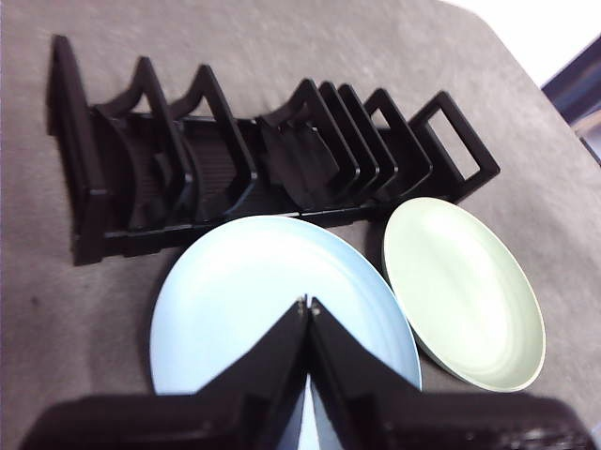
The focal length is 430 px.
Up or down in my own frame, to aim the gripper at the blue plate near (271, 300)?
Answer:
It's down in the gripper's frame.
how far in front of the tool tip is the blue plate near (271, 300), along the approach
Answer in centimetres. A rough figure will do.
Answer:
Roughly 17 centimetres.
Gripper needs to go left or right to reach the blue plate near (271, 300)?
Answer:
Left, I think.
